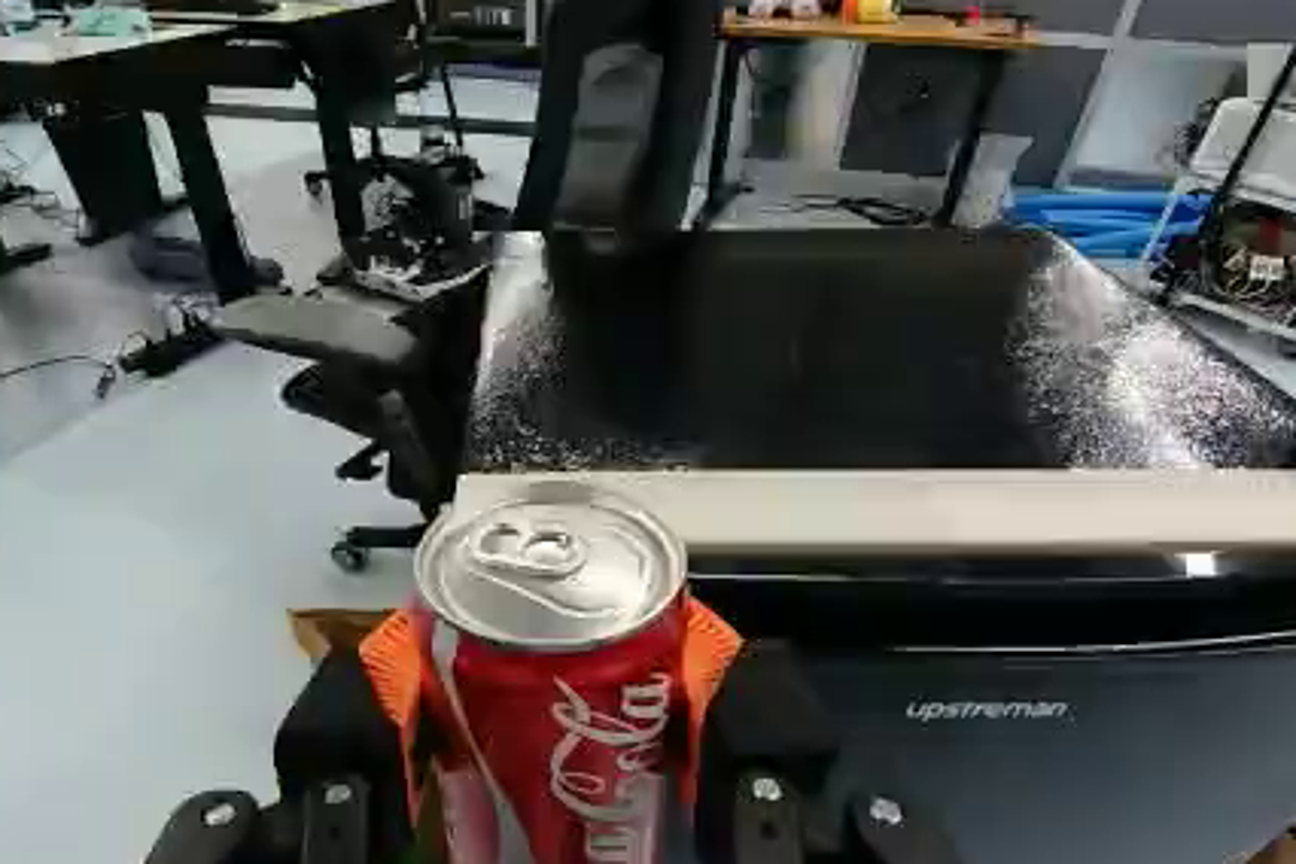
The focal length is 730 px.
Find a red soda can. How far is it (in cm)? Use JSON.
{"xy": [555, 591], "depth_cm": 14.2}
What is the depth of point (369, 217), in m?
2.634
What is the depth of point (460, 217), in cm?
235.2
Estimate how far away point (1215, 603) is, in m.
0.311
